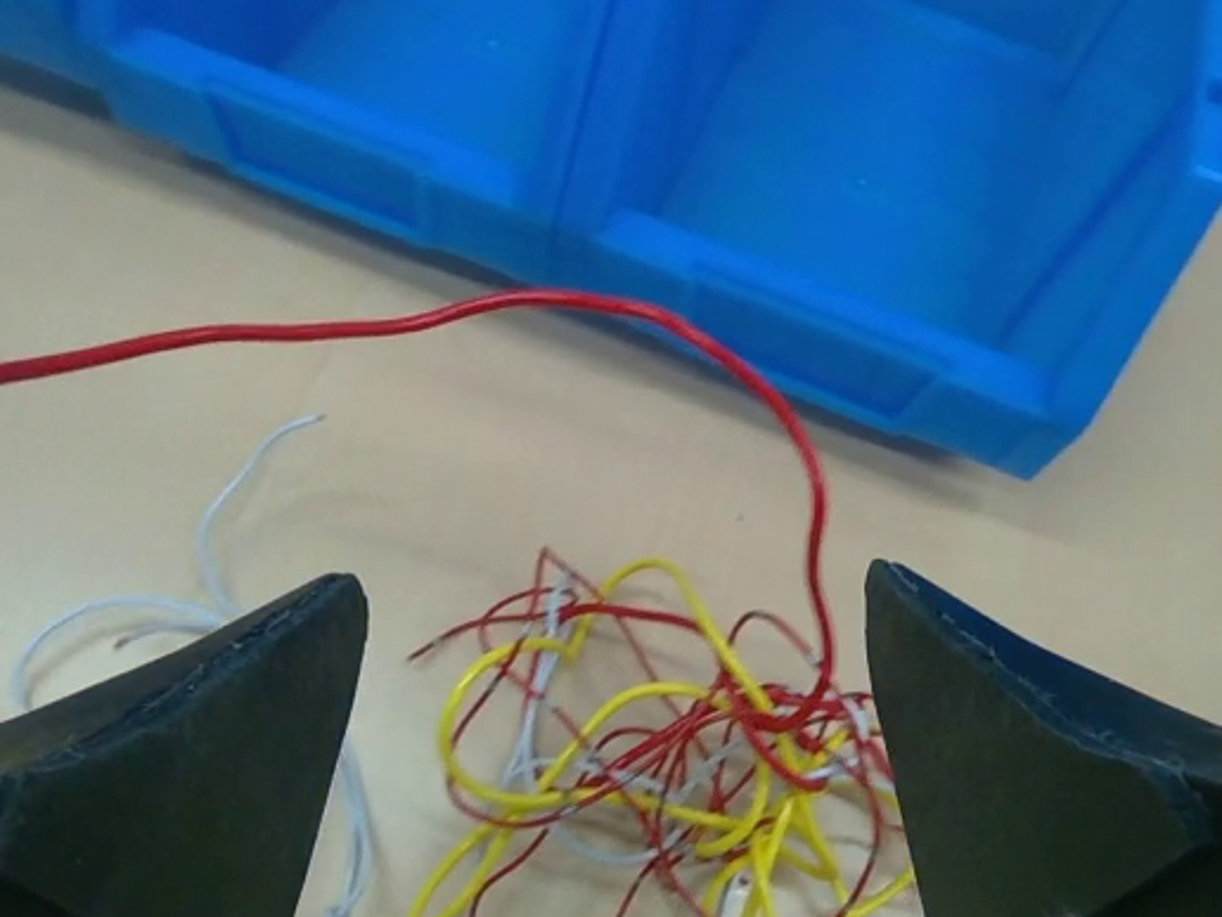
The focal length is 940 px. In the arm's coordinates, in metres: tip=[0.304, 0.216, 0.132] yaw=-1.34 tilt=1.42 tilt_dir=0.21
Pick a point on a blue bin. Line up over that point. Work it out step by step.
Blue bin: pixel (910, 143)
Going straight down, the gripper lands at: (587, 760)
Gap right in the image ≈ 0.119 m
Gap up in the image ≈ 0.231 m
Image right, in the arm's axes = (cos(yaw), sin(yaw)) = (cos(-1.34), sin(-1.34)) = (0.229, -0.973)
Image up, in the arm's axes = (-sin(yaw), cos(yaw)) = (0.973, 0.229)
Move = gap right × image right + gap up × image up = 0.119 × (0.229, -0.973) + 0.231 × (0.973, 0.229) = (0.252, -0.063) m
Goal = tip + move = (0.304, 0.216) + (0.252, -0.063) = (0.556, 0.153) m
Length of the move = √(0.252² + (-0.063)²) = 0.260 m
Already lined up (within 0.02 m)? 0.260 ≥ 0.02, so no
